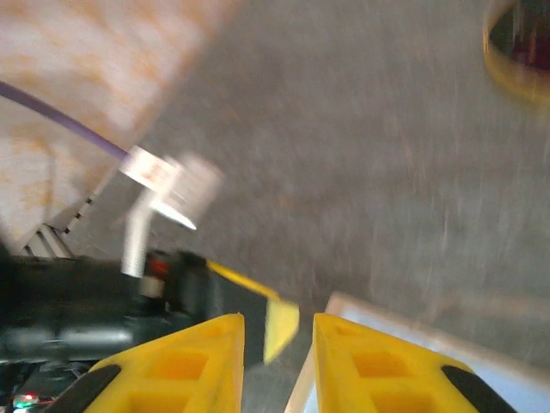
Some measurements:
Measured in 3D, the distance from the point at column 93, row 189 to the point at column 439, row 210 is 57.9 cm.
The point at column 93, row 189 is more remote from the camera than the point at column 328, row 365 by 53.8 cm.
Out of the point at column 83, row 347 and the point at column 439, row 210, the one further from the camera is the point at column 439, row 210.
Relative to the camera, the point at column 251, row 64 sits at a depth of 48.1 cm.
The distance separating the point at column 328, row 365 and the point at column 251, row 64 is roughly 47.8 cm.
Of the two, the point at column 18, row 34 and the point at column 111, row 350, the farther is the point at column 18, row 34.
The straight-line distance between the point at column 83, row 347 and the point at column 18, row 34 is 50.9 cm.
